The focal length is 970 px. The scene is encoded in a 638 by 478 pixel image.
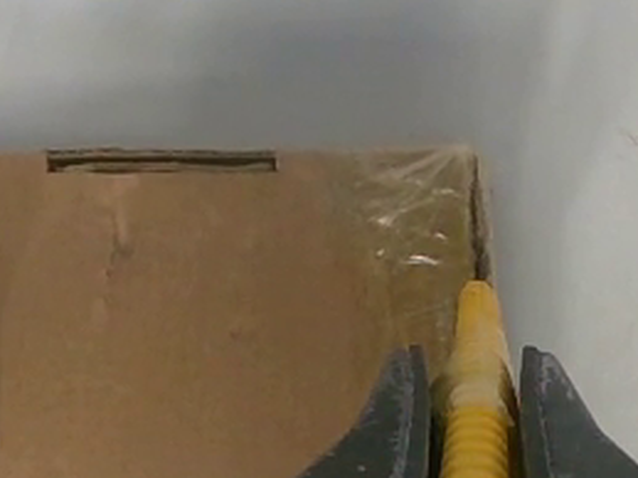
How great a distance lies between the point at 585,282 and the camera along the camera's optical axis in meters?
0.222

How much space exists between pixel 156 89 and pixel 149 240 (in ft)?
0.176

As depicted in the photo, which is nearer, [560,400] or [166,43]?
[560,400]

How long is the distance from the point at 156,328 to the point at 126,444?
0.025 metres

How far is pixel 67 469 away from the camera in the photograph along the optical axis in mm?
214

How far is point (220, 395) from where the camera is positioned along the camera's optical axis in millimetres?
208

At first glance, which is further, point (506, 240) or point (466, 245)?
point (506, 240)

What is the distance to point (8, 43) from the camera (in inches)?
10.32

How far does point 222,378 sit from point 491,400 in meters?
0.096

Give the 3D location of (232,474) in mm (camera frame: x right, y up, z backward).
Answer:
(-17, -49, -206)

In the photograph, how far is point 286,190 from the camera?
20.9 centimetres

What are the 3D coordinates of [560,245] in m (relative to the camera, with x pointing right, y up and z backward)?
(0.057, -0.001, -0.224)

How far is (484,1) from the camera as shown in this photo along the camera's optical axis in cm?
23.3

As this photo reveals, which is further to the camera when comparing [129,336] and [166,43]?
[166,43]

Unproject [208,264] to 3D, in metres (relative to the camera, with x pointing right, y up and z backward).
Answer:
(-0.023, -0.006, -0.210)

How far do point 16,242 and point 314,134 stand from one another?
72 millimetres

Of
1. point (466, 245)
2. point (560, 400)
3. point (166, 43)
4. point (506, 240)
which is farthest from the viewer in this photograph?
point (166, 43)

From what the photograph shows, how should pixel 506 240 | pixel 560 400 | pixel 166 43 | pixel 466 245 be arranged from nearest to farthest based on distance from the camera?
1. pixel 560 400
2. pixel 466 245
3. pixel 506 240
4. pixel 166 43

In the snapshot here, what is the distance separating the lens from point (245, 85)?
246mm

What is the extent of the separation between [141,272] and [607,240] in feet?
0.345

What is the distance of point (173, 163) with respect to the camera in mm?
216

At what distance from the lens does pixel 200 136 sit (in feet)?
0.814

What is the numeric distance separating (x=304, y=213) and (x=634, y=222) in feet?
0.256
